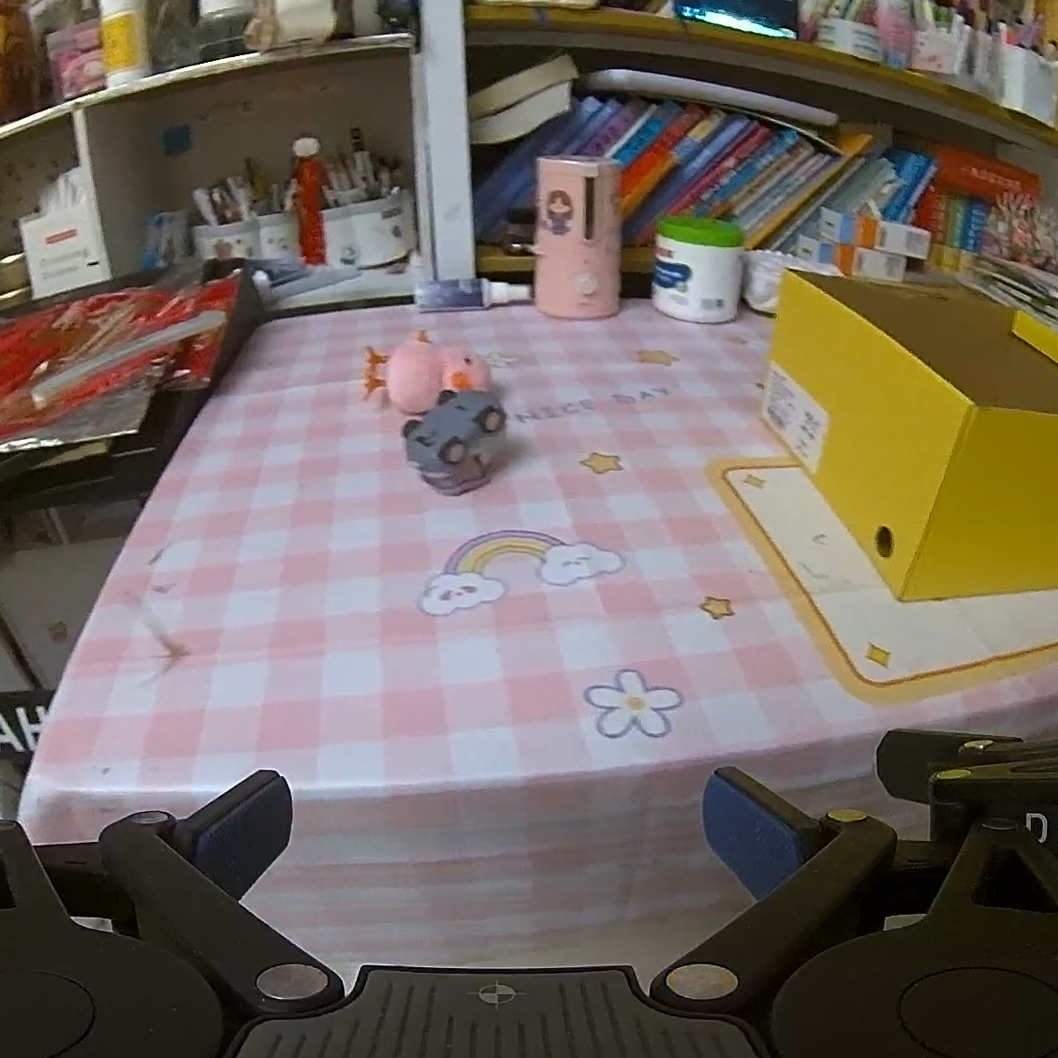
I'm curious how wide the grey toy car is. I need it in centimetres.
around 6.2 centimetres
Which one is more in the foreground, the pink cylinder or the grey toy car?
the grey toy car
